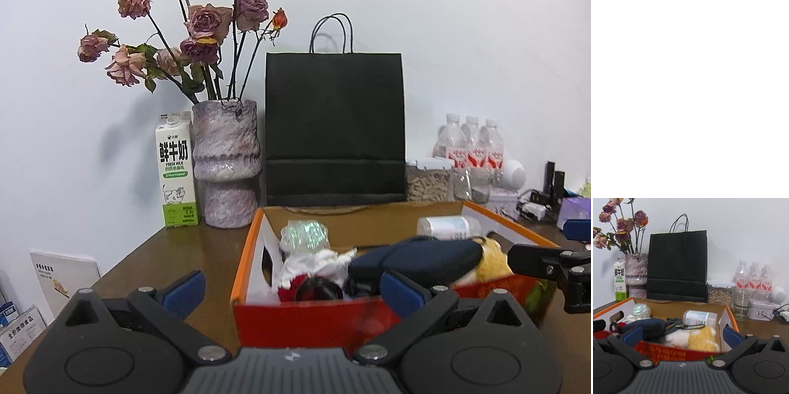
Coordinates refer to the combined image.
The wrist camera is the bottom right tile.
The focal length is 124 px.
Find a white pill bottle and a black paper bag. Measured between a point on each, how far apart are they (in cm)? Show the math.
White pill bottle: at (699, 317), depth ≈ 30.4 cm
Black paper bag: at (677, 265), depth ≈ 48.9 cm
Gap in the image plane ≈ 18.9 cm
Depth gap = 48.9 - 30.4 = 18.5 cm
Straight-line distance = √(gap in the image plane² + depth gap²) = √(18.9² + 18.5²) = 26.4 cm
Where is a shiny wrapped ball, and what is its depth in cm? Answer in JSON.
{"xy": [640, 308], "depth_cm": 37.3}
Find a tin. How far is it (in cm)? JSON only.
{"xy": [761, 312], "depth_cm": 41.7}
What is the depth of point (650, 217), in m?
0.569
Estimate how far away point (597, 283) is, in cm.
78.4
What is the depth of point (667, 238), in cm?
47.9
